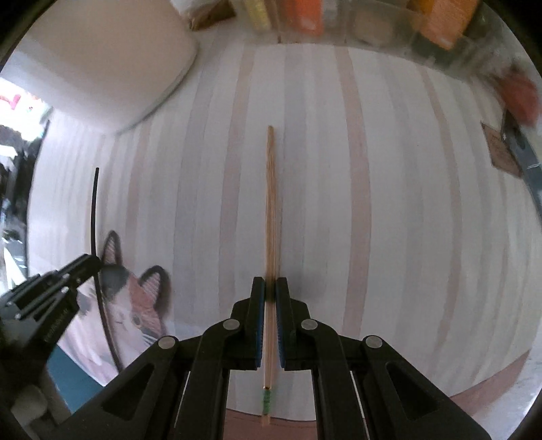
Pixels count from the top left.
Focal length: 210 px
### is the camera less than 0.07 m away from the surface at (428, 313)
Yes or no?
no

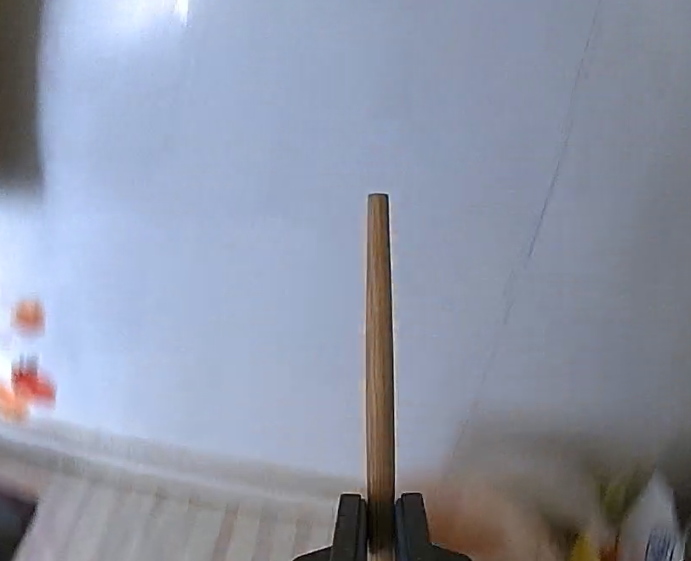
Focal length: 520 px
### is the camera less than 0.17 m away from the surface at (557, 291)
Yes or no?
no

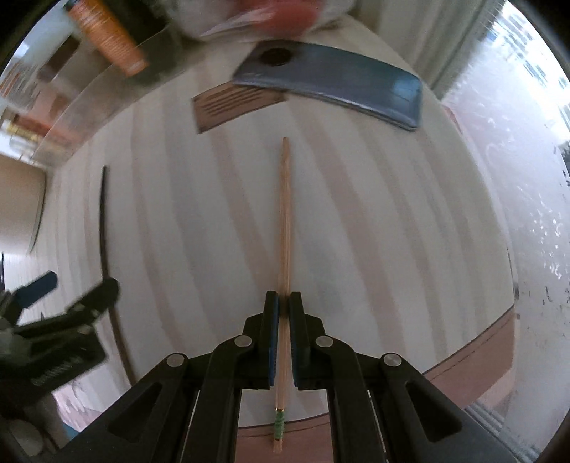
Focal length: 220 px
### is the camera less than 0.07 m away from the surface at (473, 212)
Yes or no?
no

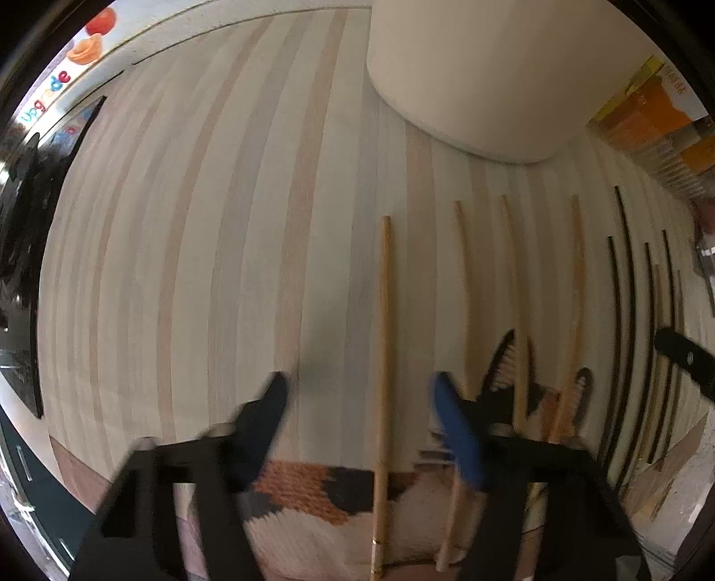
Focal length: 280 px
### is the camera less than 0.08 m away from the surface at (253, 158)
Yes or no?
no

